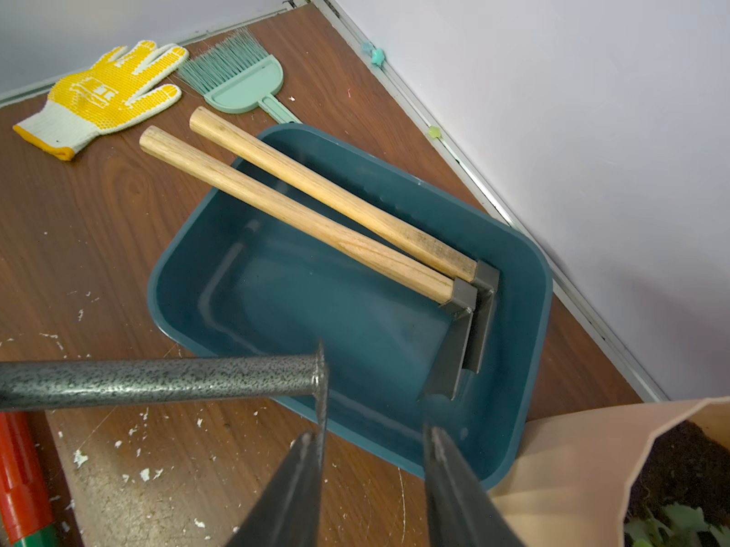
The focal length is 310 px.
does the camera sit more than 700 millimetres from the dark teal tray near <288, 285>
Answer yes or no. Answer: no
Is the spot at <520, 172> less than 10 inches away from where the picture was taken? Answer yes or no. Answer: no
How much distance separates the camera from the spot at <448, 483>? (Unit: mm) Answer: roughly 71 millimetres
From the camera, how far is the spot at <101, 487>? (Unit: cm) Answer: roughly 27.0 centimetres
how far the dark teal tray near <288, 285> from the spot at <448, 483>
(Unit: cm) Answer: roughly 30.9 centimetres
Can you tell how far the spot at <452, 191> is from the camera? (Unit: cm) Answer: roughly 43.9 centimetres
